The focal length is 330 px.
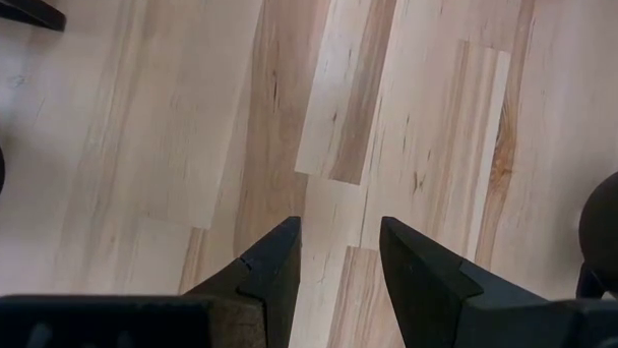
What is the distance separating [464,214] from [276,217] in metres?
0.13

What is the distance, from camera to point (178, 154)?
8.30 inches

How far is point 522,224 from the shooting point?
224 millimetres

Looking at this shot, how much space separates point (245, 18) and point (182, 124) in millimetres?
81

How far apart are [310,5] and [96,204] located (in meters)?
0.19

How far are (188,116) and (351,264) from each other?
0.466 feet

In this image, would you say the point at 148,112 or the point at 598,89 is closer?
the point at 148,112

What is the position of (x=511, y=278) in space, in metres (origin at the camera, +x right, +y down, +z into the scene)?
(0.140, 0.072, 0.222)

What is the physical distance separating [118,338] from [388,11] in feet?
0.79

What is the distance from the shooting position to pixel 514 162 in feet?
0.74

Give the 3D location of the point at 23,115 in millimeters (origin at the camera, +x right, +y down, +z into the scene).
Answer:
(-176, -36, 205)

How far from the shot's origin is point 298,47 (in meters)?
0.22

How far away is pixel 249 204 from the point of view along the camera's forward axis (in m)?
0.21

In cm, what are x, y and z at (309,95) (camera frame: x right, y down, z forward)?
(0.0, -5.2, 21.8)

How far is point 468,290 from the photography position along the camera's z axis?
0.06 metres

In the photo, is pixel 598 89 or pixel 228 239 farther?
pixel 598 89

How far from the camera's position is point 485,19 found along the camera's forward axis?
22.8 cm

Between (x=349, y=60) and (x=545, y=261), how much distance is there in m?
0.19

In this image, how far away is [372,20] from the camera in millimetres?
222

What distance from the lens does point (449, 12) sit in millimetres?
226

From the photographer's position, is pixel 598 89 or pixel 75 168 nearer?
pixel 75 168
